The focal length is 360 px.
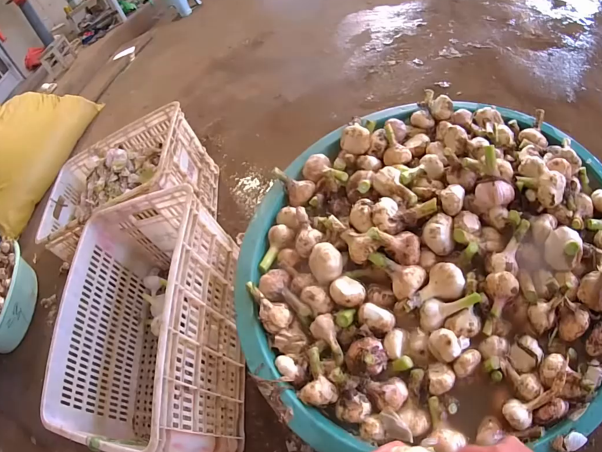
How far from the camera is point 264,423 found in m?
0.671

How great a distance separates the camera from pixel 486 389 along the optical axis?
0.413 m

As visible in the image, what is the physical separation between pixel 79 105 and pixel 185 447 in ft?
6.848

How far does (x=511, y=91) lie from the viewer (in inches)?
38.36

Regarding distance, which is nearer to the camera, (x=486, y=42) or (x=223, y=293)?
(x=223, y=293)

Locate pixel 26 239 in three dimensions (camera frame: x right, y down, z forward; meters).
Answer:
(-1.510, 0.071, 1.524)

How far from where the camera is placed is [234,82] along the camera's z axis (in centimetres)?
152.6

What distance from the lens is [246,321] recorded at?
57.6 centimetres

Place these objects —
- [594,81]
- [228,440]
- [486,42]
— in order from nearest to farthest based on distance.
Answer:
[228,440] < [594,81] < [486,42]

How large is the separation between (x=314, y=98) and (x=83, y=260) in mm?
954

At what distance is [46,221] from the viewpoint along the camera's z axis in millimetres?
941

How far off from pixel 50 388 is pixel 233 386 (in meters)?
0.428

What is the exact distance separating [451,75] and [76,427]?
4.976ft

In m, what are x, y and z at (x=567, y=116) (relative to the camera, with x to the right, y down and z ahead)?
(0.820, -0.346, 0.843)

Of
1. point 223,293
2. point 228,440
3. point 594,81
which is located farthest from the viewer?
point 594,81

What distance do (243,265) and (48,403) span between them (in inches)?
21.96

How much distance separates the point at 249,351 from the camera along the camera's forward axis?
549 mm

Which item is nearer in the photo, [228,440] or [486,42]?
[228,440]

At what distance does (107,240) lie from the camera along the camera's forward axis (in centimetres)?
83.8

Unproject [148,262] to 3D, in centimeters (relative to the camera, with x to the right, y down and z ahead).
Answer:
(-42.4, 9.9, 92.4)

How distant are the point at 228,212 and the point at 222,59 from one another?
1092mm

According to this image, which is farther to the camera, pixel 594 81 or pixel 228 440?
pixel 594 81

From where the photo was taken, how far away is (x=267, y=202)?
0.701 meters
